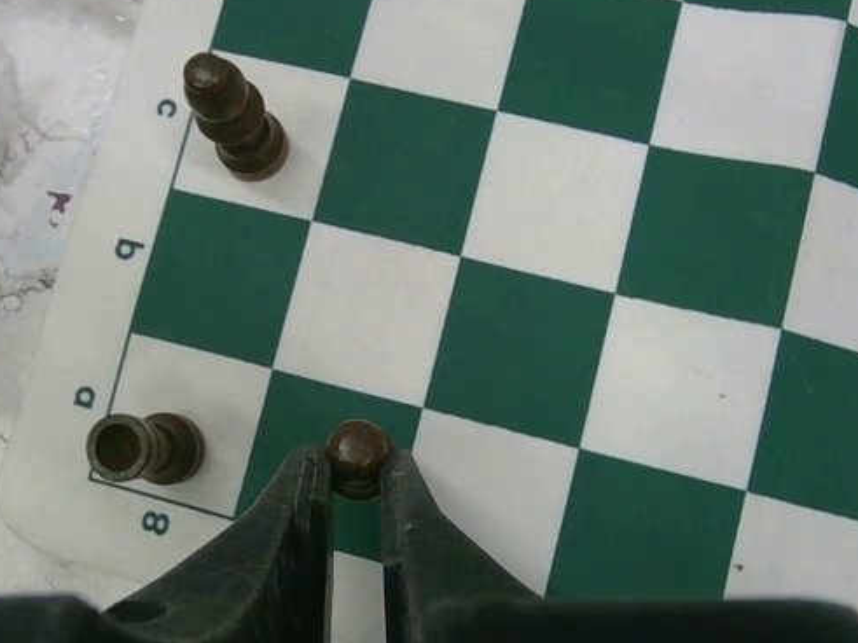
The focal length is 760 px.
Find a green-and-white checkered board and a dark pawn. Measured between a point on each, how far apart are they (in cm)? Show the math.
Green-and-white checkered board: at (677, 241), depth ≈ 17.7 cm
Dark pawn: at (224, 98), depth ≈ 15.1 cm
Offset in the image plane ≈ 10.3 cm
Depth offset = 17.7 - 15.1 = 2.6 cm
Distance = sqrt(offset in the image plane^2 + depth offset^2) = sqrt(10.3^2 + 2.6^2) = 10.6 cm
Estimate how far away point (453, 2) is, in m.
0.187
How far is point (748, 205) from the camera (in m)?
0.177
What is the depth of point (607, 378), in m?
0.176
